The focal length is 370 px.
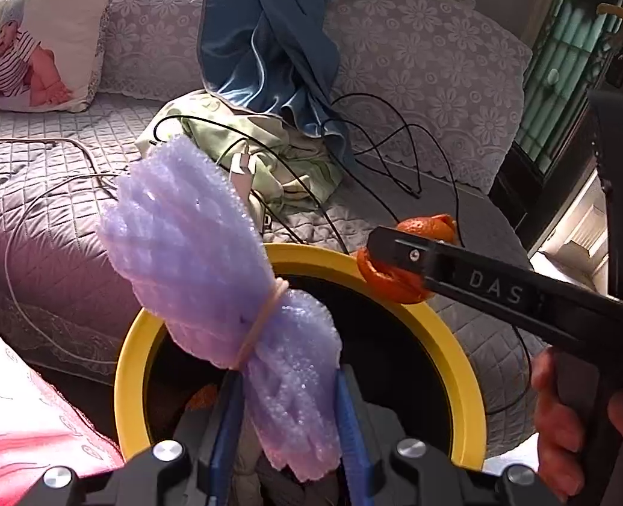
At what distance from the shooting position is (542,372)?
0.135 metres

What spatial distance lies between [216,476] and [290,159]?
611mm

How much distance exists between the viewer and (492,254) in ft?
2.167

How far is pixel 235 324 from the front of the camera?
115 mm

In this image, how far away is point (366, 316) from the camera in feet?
1.115

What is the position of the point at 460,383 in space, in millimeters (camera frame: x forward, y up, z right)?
(277, -105, 126)

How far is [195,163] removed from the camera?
0.386ft

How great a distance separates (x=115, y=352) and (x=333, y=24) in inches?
31.73

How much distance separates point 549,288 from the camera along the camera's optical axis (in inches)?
4.04

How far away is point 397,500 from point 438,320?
271 mm

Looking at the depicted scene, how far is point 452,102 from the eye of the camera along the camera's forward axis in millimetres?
806

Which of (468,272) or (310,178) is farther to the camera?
(310,178)

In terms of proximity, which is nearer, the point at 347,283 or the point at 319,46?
the point at 347,283

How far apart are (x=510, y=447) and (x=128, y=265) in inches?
27.12

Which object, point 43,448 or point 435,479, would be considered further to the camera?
point 43,448

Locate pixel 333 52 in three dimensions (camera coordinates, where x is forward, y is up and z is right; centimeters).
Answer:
(67.9, 41.3, 5.1)

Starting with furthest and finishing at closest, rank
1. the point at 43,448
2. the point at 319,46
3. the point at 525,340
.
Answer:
the point at 319,46
the point at 525,340
the point at 43,448

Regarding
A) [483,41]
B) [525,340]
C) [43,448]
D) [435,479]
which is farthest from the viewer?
[483,41]

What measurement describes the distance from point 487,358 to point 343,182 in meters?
0.410

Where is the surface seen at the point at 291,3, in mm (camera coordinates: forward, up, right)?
(647, 524, -32)

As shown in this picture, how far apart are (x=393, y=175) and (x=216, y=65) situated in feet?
1.472

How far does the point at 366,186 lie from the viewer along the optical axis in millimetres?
715

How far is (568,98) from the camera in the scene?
0.837 m
